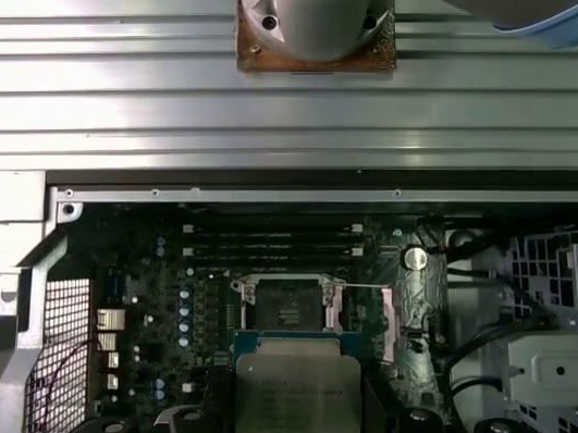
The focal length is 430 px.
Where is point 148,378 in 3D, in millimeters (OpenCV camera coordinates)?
(-122, 140, 370)

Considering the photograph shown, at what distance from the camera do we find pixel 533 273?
1.209 feet

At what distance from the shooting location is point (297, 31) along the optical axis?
1.253 feet

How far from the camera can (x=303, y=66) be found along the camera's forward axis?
0.425m

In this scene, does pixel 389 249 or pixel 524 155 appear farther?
pixel 524 155

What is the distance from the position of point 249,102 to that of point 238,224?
0.126 metres

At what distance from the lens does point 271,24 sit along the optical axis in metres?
0.402

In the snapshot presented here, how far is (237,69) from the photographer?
0.425 meters

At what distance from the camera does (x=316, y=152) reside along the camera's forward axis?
42.4cm

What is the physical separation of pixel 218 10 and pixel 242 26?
1.42 inches

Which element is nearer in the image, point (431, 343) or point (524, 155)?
point (431, 343)

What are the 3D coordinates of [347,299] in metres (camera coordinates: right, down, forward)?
(0.052, 0.073, 0.384)

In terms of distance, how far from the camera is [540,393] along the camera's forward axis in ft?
0.999

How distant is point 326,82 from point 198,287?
0.772 ft

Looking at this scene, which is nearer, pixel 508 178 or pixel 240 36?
pixel 508 178

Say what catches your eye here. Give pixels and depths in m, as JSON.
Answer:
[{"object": "cpu", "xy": [297, 394], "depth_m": 0.146}]

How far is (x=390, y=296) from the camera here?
1.107ft

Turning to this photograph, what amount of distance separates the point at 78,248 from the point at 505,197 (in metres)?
0.263
